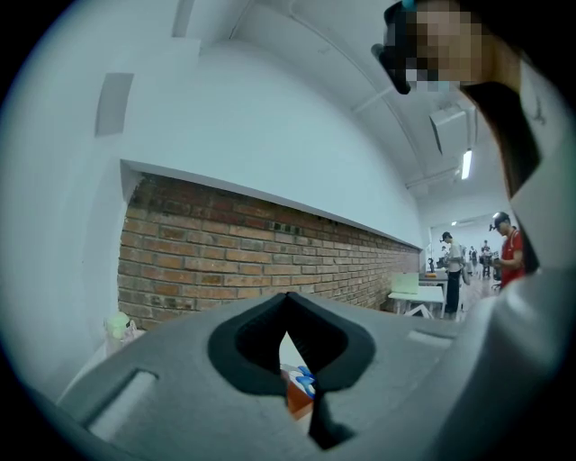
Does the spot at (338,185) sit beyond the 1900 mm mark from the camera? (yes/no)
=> no
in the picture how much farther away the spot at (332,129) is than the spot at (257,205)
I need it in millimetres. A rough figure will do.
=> 328 mm
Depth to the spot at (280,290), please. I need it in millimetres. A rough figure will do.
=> 704 mm
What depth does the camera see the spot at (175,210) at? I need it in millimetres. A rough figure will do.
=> 494 mm
